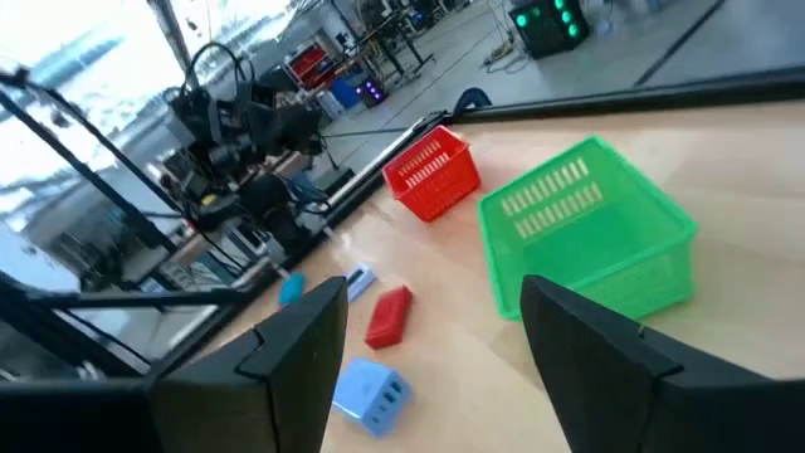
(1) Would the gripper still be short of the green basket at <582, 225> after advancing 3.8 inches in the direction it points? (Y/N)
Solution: Y
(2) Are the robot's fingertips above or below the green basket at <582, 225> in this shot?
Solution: below
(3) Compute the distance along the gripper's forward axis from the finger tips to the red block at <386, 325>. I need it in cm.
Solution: 23.1 centimetres
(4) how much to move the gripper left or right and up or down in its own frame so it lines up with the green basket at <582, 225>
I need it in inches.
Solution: right: 5.6 inches and down: 2.6 inches
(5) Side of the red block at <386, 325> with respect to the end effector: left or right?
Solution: left
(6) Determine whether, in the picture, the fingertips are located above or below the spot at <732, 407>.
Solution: above
